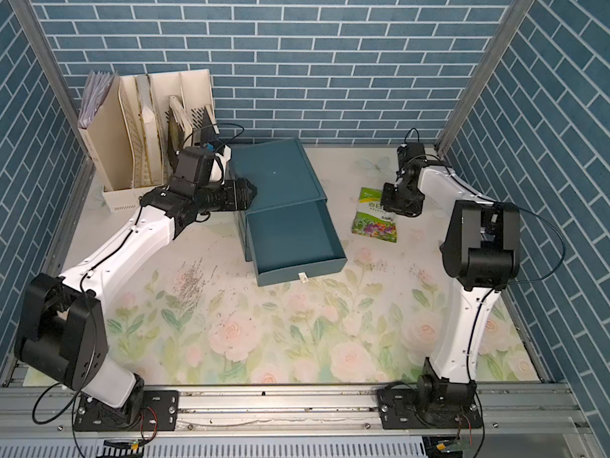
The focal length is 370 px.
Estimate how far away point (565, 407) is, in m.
0.782
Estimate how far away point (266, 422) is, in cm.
74.6
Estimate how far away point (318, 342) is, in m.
0.848
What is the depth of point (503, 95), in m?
0.983
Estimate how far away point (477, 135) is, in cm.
109.8
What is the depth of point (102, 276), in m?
0.471
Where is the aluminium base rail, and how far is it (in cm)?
(219, 431), 73.8 cm
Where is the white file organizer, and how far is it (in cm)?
(129, 135), 104.1 cm
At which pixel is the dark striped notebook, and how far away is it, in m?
(200, 116), 1.175 m
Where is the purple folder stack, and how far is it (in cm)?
(98, 84), 95.8 cm
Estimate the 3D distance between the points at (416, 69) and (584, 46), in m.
0.373
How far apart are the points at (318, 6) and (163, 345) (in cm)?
88.6
